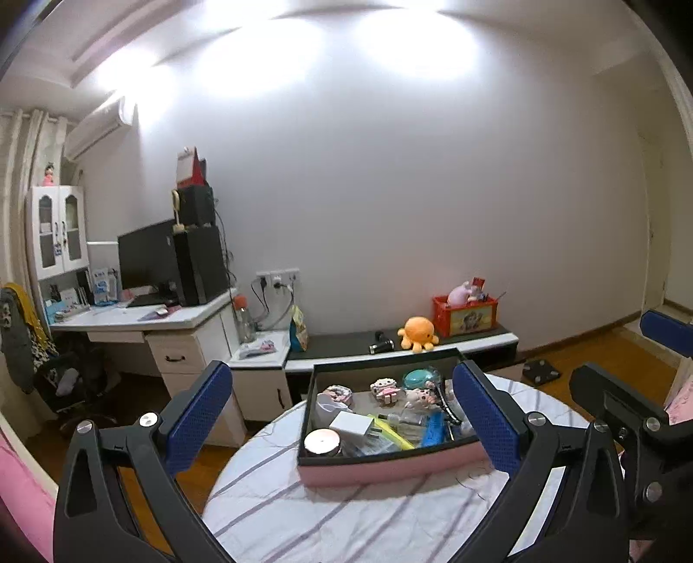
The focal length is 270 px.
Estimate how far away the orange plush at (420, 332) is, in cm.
128.5
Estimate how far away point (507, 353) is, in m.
1.13
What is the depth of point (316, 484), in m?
0.27
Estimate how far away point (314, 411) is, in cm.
37.8
